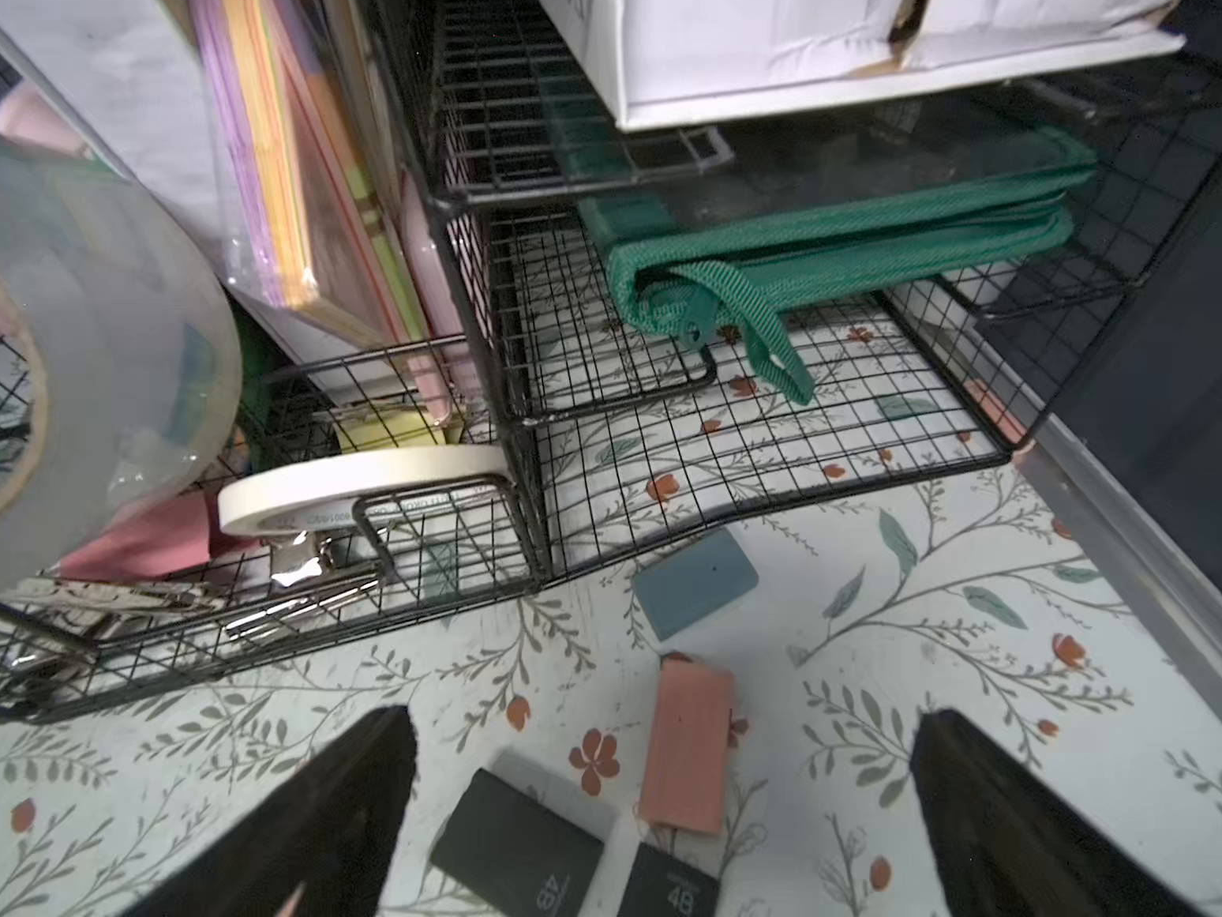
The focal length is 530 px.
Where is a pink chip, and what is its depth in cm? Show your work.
Pixel: (688, 757)
Opposite edges: (650, 740), (727, 750)
Apparent size = sqrt((727 - 650)^2 + (750 - 740)^2) = 78 px
Physical size ≈ 2.4 cm
Distance = focal length * physical size / apparent size = 530 * 2.4 / 78 = 16.3 cm
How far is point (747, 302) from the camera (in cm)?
15.8
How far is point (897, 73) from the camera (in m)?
0.129
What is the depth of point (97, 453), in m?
0.128
